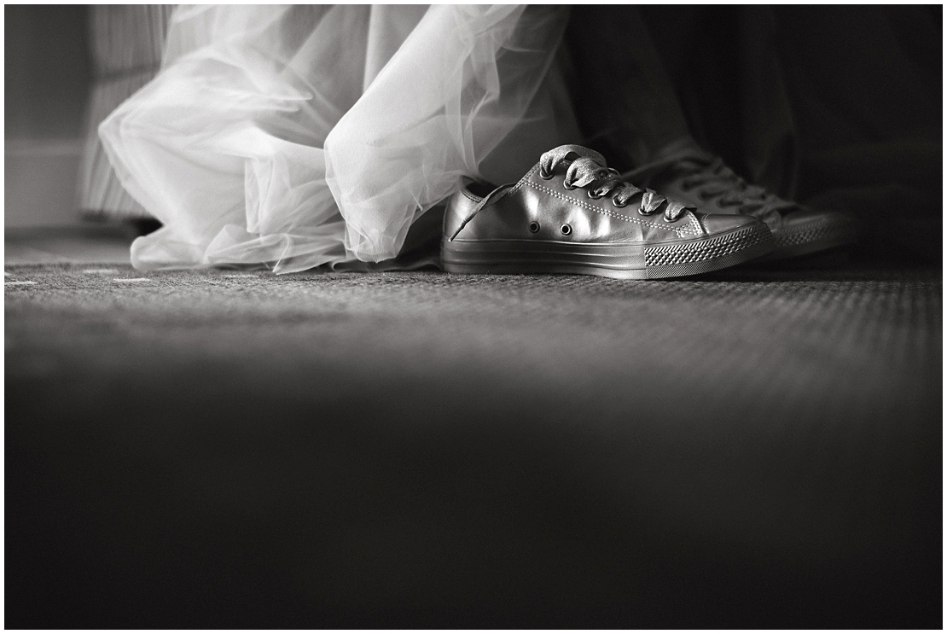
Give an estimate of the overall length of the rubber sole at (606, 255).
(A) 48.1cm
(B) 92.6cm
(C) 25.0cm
(C)
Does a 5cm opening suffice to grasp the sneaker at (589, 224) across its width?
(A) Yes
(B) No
(B)
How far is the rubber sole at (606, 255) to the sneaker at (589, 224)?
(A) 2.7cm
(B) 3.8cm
(A)
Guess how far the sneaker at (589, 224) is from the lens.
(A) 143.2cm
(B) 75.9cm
(B)
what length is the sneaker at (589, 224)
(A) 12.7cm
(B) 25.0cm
(B)
